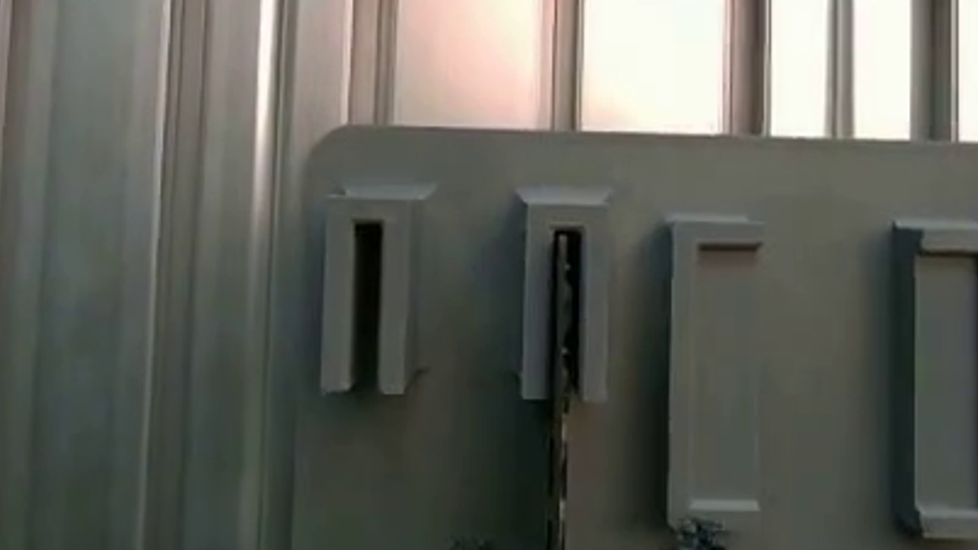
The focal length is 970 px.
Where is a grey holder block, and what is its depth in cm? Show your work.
Position in the image: (954, 375)
Endpoints: (951, 539), (954, 222)
Apparent size = √((954 − 951)² + (539 − 222)²) = 317 px
Physical size ≈ 6.0 cm
Depth = focal length × physical size / apparent size = 970 × 6.0 / 317 = 18.4 cm
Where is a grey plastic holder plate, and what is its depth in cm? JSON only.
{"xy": [862, 334], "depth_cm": 19.4}
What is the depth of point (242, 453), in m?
0.20
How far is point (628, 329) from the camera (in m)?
0.20
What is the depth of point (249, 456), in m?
0.20
